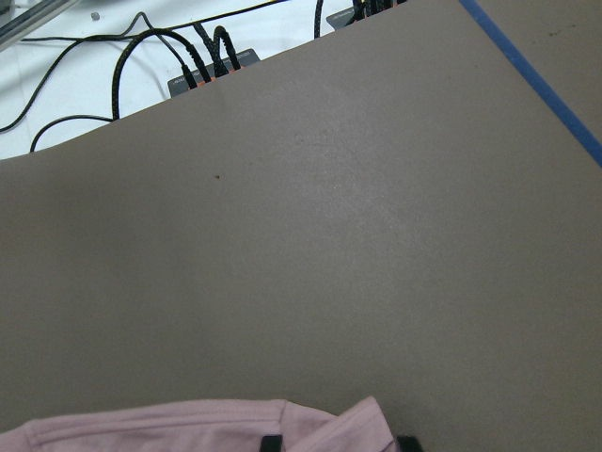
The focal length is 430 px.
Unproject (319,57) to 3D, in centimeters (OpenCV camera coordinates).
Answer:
(1.2, -12.1, 31.5)

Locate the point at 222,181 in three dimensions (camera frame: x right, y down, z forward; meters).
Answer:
(-0.051, -0.028, 0.279)

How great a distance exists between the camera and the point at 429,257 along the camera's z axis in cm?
24.3

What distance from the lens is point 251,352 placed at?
232mm

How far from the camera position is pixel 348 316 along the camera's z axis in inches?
9.21

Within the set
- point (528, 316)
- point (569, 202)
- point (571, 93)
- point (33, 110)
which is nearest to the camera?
point (528, 316)

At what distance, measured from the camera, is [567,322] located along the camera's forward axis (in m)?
0.221

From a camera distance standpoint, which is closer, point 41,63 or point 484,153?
point 484,153

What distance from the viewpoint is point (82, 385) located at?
234mm

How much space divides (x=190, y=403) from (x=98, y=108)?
35.4 cm

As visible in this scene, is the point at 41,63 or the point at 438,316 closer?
the point at 438,316

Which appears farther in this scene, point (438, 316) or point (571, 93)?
point (571, 93)

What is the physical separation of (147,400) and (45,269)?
4.21 inches

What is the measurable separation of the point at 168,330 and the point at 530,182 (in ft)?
0.738

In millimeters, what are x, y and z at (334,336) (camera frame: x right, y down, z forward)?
(17, 59, 230)

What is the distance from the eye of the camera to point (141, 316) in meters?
0.247

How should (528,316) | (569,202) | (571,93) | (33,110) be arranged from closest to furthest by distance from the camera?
(528,316) → (569,202) → (571,93) → (33,110)

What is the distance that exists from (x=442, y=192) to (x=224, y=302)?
0.143 metres

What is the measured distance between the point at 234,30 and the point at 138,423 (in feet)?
1.343

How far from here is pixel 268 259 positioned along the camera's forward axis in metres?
0.253

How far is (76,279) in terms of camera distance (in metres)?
0.261

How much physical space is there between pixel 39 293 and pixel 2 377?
1.92 inches

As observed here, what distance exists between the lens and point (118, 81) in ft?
1.103
